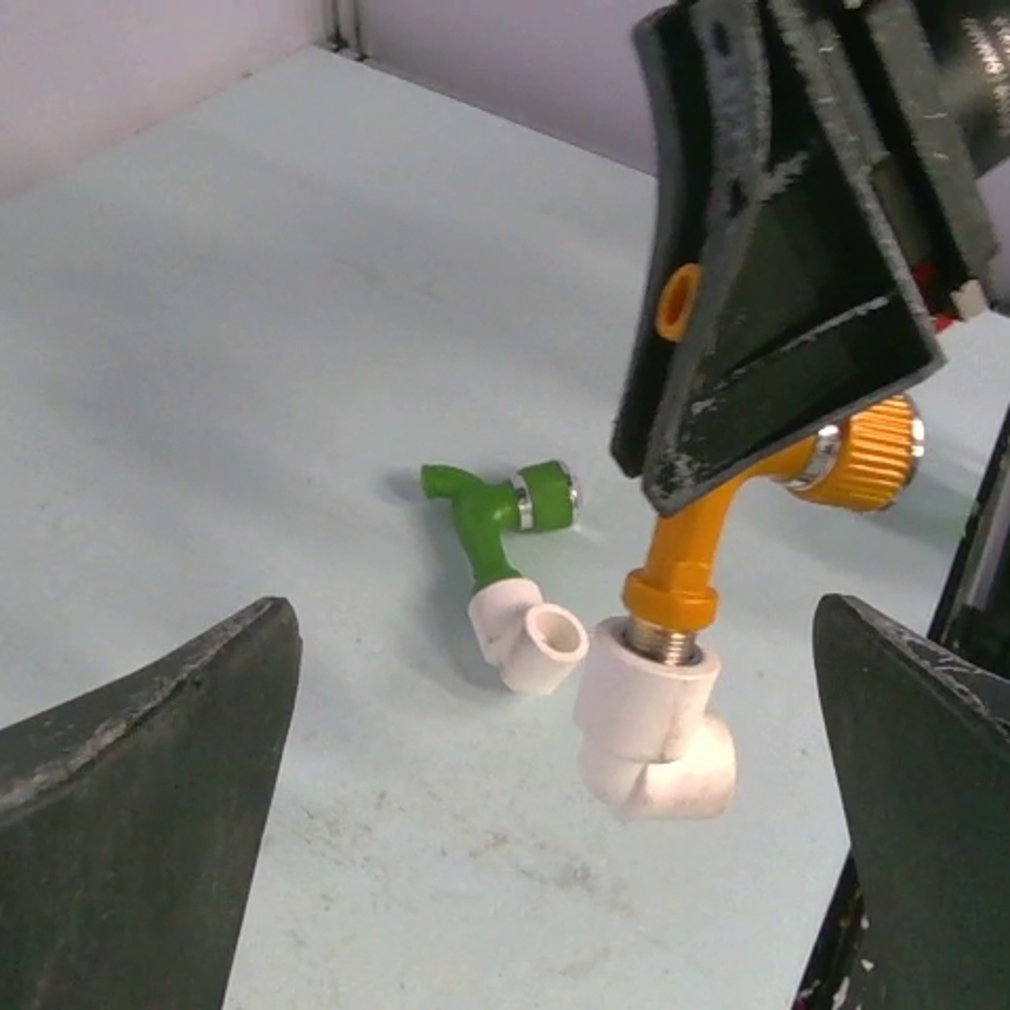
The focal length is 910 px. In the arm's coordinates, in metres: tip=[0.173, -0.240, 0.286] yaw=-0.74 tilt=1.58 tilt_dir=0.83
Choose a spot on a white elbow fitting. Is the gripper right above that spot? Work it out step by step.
White elbow fitting: pixel (531, 636)
Spot straight below the gripper: (498, 997)
Gap right in the image ≈ 0.007 m
Gap up in the image ≈ 0.138 m
Image right, in the arm's axes = (cos(yaw), sin(yaw)) = (cos(-0.74), sin(-0.74)) = (0.738, -0.674)
Image up, in the arm's axes = (-sin(yaw), cos(yaw)) = (0.674, 0.738)
Move = gap right × image right + gap up × image up = 0.007 × (0.738, -0.674) + 0.138 × (0.674, 0.738) = (0.098, 0.097) m
New position = tip + move = (0.173, -0.240) + (0.098, 0.097) = (0.271, -0.143) m
Length of the move = √(0.098² + 0.097²) = 0.138 m
Lined up (within 0.02 m)? 0.138 ≥ 0.02, so no
